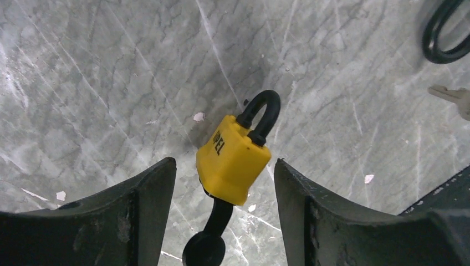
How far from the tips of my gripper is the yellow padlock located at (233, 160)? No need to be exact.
3 centimeters
